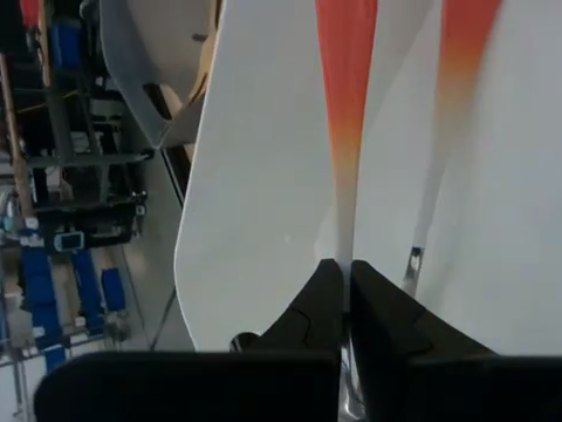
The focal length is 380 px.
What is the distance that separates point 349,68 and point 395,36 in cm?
7.3

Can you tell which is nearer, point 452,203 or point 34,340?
point 452,203

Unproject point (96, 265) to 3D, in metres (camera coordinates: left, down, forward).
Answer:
(2.270, 0.677, 4.909)

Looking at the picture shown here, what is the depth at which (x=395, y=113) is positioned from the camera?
0.506 ft

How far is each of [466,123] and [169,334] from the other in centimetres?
398.1

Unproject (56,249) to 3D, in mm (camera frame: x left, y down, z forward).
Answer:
(2170, 372, 3885)

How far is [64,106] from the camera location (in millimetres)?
3481

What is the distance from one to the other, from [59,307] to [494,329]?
5.209 meters

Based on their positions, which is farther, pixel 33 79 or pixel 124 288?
pixel 124 288

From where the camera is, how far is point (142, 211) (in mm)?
4035

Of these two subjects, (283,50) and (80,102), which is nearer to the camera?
(283,50)

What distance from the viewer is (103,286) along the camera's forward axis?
15.604ft

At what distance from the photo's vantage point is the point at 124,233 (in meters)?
4.221

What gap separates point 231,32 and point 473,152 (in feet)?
0.312

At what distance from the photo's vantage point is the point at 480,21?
120 mm

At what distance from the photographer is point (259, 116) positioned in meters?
0.157

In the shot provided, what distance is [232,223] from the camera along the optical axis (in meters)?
0.173

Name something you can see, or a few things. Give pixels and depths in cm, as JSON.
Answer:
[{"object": "orange fork", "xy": [342, 152], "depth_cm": 9.8}]
